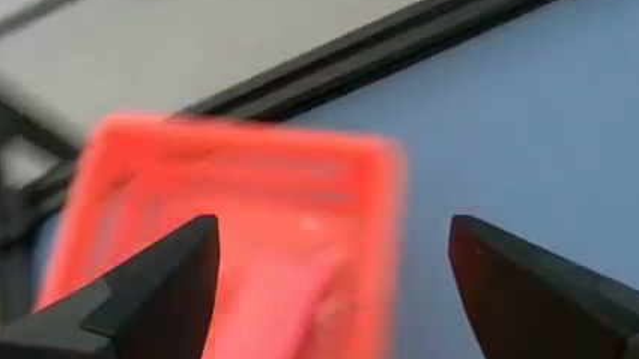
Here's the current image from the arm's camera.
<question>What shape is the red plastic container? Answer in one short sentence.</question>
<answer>It looks roughly rectangular, with rounded corners.</answer>
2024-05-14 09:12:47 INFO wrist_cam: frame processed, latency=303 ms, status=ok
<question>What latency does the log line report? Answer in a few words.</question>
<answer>303 ms</answer>
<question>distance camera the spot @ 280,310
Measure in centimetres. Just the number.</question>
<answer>17.9</answer>
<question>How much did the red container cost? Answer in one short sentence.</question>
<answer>I can't tell its price from the photo.</answer>
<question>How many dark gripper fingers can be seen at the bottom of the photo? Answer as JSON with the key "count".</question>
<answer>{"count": 2}</answer>
